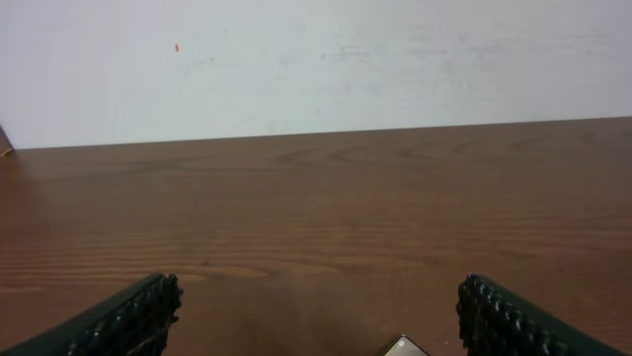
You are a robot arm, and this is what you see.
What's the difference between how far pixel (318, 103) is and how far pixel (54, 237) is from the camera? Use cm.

21.1 cm

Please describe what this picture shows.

The picture shows a brown wood-grain surface in front of a pale wall, with two dark gripper fingers at the lower corners and part of a small light-coloured object at the bottom edge.

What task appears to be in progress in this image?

Possibly approaching a small object; unclear.

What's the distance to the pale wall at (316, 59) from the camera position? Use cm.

55.0 cm

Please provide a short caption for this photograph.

A gripper's view across a brown wooden surface towards a pale wall.

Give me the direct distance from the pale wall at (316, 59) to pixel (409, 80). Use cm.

17.2 cm

